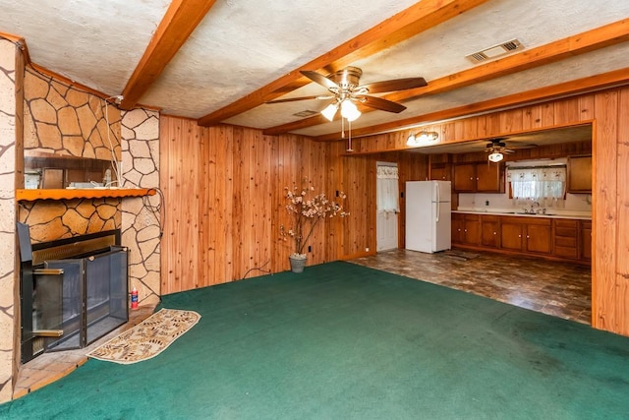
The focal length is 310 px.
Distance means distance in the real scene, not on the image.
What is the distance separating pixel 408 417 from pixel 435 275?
3.61 metres

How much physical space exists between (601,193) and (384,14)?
305 centimetres

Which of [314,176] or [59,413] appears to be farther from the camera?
[314,176]

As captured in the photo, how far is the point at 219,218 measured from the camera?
15.9 ft

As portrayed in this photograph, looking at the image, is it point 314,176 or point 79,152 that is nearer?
point 79,152

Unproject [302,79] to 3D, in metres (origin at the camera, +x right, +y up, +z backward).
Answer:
(-0.11, 1.13, -2.69)

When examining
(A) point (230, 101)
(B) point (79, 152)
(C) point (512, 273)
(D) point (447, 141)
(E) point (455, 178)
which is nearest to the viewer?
(B) point (79, 152)

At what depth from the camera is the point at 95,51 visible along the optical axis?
2383mm

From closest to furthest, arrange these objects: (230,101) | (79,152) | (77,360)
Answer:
(77,360)
(79,152)
(230,101)

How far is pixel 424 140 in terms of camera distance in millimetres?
4777

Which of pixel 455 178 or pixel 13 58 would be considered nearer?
pixel 13 58

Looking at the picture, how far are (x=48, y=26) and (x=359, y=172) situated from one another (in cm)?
553

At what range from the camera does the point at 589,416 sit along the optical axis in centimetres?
199

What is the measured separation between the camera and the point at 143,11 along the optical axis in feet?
6.03

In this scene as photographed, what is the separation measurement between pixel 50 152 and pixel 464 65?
3.70m

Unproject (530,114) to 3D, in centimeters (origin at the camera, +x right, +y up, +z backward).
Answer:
(253, 112, -364)

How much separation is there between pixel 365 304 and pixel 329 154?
11.0 ft

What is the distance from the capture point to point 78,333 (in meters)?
2.87

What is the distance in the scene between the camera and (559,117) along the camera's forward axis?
3412mm

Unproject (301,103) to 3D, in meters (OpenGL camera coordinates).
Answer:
(-0.16, 1.27, -3.71)

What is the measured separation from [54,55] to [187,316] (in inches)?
107

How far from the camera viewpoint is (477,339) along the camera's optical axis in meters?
3.02

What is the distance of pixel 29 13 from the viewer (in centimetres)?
187
